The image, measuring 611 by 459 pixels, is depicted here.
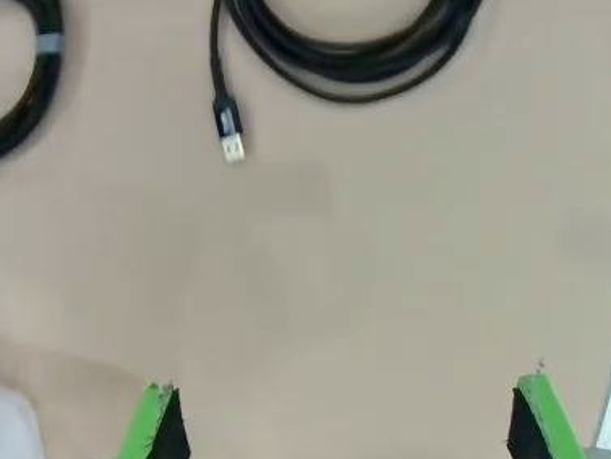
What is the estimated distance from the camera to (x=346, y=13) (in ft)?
1.013

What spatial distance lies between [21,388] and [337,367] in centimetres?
22.8

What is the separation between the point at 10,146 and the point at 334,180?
201 mm

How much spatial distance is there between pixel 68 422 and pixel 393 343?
0.234 meters

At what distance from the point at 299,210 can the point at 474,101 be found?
115mm

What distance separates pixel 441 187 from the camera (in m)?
0.320

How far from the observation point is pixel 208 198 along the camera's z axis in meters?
0.336

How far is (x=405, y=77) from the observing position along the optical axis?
31.1 cm

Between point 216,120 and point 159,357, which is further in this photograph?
point 159,357

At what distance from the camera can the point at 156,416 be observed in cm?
12.2

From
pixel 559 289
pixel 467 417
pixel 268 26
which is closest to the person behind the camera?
pixel 268 26

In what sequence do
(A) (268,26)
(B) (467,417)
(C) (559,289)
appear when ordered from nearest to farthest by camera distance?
(A) (268,26)
(C) (559,289)
(B) (467,417)

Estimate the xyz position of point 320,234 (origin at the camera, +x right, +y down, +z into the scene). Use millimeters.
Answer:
(8, 3, 333)

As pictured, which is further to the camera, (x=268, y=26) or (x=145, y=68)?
(x=145, y=68)

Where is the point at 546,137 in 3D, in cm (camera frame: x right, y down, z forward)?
(13.5, -5.3, 30.8)

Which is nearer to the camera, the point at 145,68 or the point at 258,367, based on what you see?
the point at 145,68

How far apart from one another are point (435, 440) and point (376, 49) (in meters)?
0.239

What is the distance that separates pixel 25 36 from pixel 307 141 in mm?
194

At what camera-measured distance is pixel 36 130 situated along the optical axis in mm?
341

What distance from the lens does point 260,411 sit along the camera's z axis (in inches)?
14.12

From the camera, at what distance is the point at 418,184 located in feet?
1.055

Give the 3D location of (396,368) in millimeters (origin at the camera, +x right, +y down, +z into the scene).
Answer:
(54, 84, 343)

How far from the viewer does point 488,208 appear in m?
0.319
